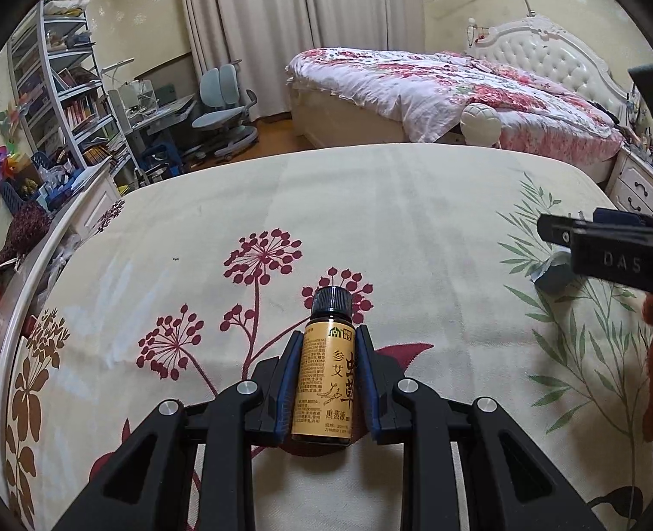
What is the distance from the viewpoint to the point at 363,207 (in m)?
0.202

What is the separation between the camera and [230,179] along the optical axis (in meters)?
0.269

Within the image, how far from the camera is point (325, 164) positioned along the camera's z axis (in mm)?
261

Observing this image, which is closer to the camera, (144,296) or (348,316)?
(348,316)

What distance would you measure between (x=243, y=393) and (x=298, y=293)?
0.288ft

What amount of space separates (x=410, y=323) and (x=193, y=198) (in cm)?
24.8

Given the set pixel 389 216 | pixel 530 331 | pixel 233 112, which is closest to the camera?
pixel 530 331

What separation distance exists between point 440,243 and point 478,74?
126.2cm

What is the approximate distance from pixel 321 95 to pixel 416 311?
4.145 feet

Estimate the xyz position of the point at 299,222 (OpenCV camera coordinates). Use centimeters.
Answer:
(-2.0, -3.3, 19.9)

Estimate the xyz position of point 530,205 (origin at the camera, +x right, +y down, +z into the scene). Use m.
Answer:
(0.190, -0.057, 0.187)

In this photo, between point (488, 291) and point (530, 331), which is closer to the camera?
point (530, 331)

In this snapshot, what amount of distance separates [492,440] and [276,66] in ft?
9.289

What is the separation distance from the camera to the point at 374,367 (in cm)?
8.5

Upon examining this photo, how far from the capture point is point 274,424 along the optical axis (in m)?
0.063

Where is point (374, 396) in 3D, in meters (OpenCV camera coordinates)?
(0.015, 0.040, 0.072)

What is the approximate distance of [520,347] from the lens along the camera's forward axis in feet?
0.358

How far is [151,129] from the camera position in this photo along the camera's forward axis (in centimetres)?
137.4

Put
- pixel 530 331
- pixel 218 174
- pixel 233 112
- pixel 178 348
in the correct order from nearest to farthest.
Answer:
pixel 530 331 < pixel 178 348 < pixel 218 174 < pixel 233 112

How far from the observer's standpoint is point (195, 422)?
0.061 meters

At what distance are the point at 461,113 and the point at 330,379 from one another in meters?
0.571

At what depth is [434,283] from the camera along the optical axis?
146 mm

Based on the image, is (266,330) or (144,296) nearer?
(266,330)
